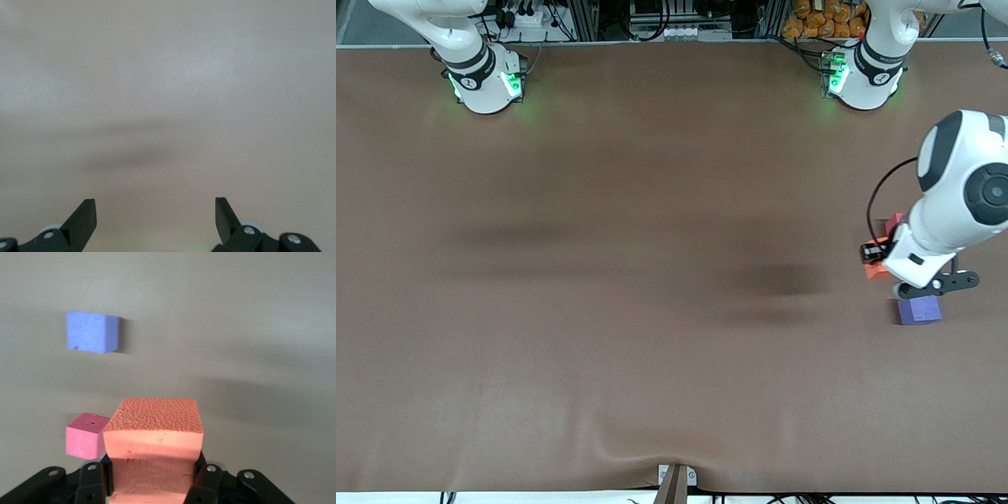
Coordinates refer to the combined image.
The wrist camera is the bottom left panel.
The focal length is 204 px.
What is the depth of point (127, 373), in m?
0.38
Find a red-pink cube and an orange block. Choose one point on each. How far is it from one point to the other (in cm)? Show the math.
Red-pink cube: pixel (84, 434), depth ≈ 36.2 cm
Orange block: pixel (155, 435), depth ≈ 11.8 cm
Offset in the image plane ≈ 15.7 cm
Depth offset = 36.2 − 11.8 = 24.4 cm
Straight-line distance = √(offset in the image plane² + depth offset²) = √(15.7² + 24.4²) = 29.0 cm
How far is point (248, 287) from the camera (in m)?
0.32
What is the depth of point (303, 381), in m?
0.35
